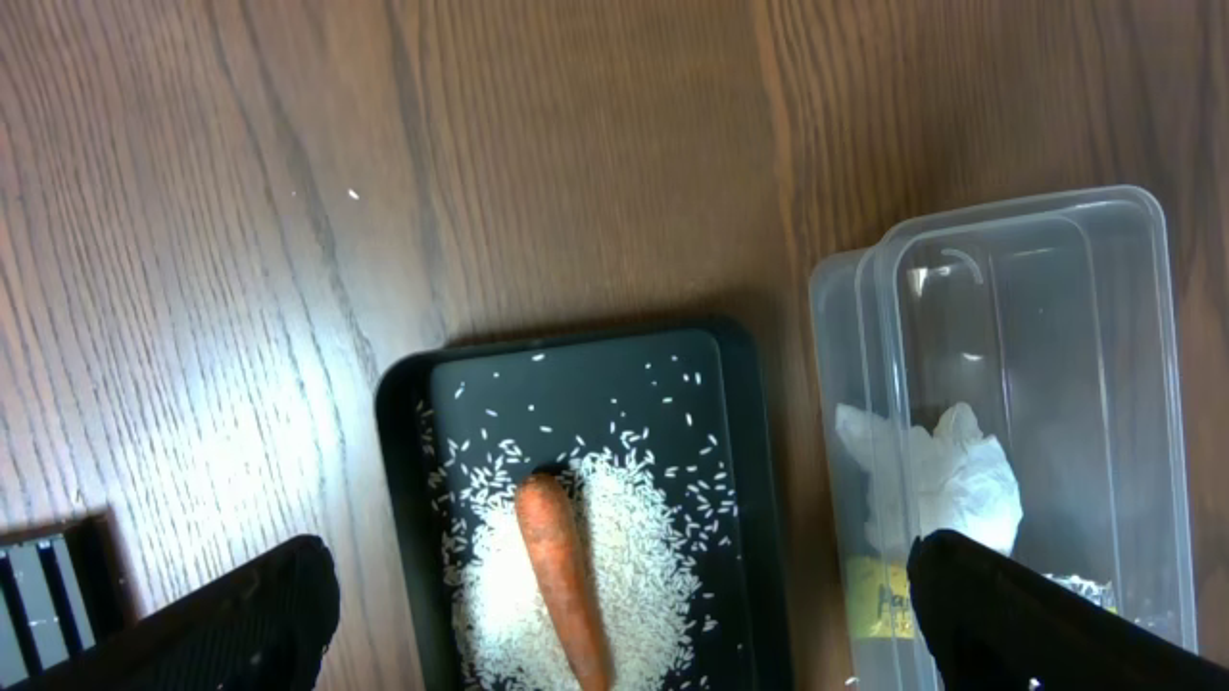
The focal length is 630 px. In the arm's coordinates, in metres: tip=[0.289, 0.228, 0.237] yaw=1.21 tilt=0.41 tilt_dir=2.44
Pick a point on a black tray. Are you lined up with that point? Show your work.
Black tray: at (590, 371)
Going straight down, the gripper lands at: (552, 375)
Gap right in the picture ≈ 0.020 m
Gap up in the picture ≈ 0.002 m
Picture right, in the arm's axes = (cos(yaw), sin(yaw)) = (cos(1.21), sin(1.21)) = (0.353, 0.936)
Picture up, in the arm's axes = (-sin(yaw), cos(yaw)) = (-0.936, 0.353)
Move = gap right * picture right + gap up * picture up = 0.020 * (0.353, 0.936) + 0.002 * (-0.936, 0.353) = (0.005, 0.019) m
New position = tip + move = (0.289, 0.228) + (0.005, 0.019) = (0.294, 0.247) m
Length of the move = sqrt(0.005^2 + 0.019^2) = 0.01965 m
Lined up (within 0.02 m)? 0.01965 < 0.02, so yes
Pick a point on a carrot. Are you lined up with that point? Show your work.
Carrot: at (544, 507)
Going straight down, the gripper lands at: (552, 375)
Gap right in the picture ≈ -0.004 m
Gap up in the picture ≈ -0.065 m
Picture right, in the arm's axes = (cos(yaw), sin(yaw)) = (cos(1.21), sin(1.21)) = (0.353, 0.936)
Picture up, in the arm's axes = (-sin(yaw), cos(yaw)) = (-0.936, 0.353)
Move = gap right * picture right + gap up * picture up = -0.004 * (0.353, 0.936) + (-0.065) * (-0.936, 0.353) = (0.059, -0.027) m
New position = tip + move = (0.289, 0.228) + (0.059, -0.027) = (0.348, 0.201) m
Length of the move = sqrt(0.059^2 + (-0.027)^2) = 0.065 m
Lined up (within 0.02 m)? 0.065 >= 0.02, so no
